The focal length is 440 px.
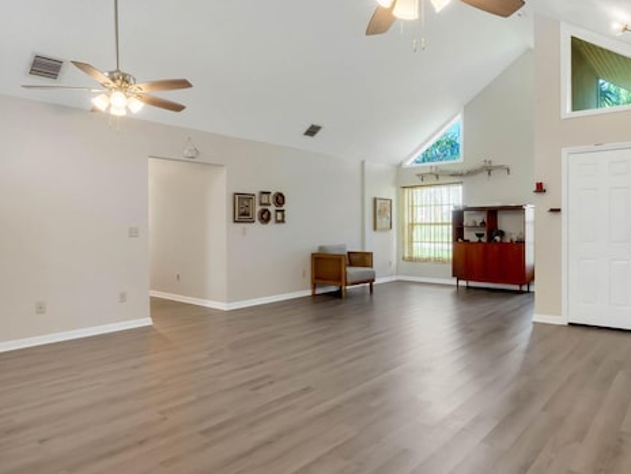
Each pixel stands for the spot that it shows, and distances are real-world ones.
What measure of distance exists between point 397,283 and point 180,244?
4.38m

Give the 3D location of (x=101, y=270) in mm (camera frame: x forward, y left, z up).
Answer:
(5572, 2533, -394)

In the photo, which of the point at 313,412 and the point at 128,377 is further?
the point at 128,377

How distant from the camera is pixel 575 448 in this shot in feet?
7.80

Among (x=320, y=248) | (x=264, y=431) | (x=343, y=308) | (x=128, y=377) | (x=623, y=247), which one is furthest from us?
(x=320, y=248)

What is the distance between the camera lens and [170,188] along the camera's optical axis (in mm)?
7796

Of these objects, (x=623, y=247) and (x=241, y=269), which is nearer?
(x=623, y=247)

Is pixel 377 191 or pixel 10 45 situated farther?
pixel 377 191

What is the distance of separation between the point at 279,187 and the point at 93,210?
2.93 m

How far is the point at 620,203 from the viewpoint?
479cm

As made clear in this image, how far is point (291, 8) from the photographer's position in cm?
483

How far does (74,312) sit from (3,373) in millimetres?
1279

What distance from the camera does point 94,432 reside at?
114 inches

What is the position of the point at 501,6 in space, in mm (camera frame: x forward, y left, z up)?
(2437, -1067, 1323)

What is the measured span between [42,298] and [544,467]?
5090mm

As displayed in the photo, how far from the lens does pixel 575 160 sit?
511 centimetres

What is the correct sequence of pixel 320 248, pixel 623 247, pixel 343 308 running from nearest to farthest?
pixel 623 247
pixel 343 308
pixel 320 248

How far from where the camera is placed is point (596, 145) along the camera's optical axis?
4948mm

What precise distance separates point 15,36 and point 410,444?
4734 millimetres

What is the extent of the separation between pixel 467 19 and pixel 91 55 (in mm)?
4814

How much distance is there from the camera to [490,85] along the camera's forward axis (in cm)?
842

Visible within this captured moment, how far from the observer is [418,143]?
30.6 feet

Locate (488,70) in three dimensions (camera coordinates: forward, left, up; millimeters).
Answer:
(7969, -3245, 3109)
